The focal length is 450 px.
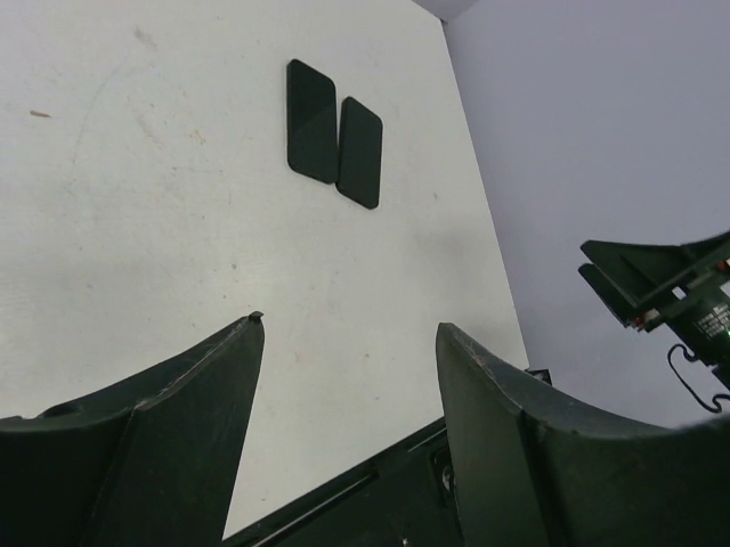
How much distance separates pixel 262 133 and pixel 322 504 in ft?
1.249

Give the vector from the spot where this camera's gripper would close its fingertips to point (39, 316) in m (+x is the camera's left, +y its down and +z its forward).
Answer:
(0.212, 0.008, 0.149)

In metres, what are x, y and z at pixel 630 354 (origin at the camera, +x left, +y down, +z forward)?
(-0.461, 0.131, 0.765)

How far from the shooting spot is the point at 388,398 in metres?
0.528

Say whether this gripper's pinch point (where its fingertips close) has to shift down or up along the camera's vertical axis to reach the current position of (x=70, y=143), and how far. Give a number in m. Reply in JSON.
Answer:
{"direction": "up", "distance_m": 0.120}

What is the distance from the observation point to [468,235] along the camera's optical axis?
2.495ft

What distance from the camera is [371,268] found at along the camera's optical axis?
557 mm

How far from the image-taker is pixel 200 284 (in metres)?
0.388

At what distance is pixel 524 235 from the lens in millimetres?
854

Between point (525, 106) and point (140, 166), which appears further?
point (525, 106)

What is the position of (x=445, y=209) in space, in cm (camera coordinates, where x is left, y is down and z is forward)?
(-13.4, -11.2, 72.5)

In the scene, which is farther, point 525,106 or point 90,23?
point 525,106

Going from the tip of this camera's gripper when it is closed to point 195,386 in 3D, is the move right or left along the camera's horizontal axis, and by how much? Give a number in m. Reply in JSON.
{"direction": "left", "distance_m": 0.030}

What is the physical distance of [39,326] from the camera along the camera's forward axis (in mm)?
297

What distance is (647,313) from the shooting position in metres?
0.426

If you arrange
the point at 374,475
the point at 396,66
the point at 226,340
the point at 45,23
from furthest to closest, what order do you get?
1. the point at 396,66
2. the point at 374,475
3. the point at 45,23
4. the point at 226,340

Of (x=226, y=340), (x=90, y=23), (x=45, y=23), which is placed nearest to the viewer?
(x=226, y=340)

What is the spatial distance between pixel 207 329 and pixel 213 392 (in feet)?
0.971

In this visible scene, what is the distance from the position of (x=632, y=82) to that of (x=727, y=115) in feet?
0.471

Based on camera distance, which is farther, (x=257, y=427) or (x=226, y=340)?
(x=257, y=427)

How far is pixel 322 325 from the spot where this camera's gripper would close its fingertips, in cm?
33.3

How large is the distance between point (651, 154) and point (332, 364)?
624 millimetres

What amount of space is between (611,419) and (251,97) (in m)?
0.486

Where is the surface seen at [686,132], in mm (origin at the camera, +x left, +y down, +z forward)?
(-500, -226, 684)

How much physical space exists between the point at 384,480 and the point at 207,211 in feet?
1.112

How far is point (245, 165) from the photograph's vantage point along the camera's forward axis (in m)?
0.452

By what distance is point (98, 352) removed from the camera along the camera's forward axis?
31.9 centimetres
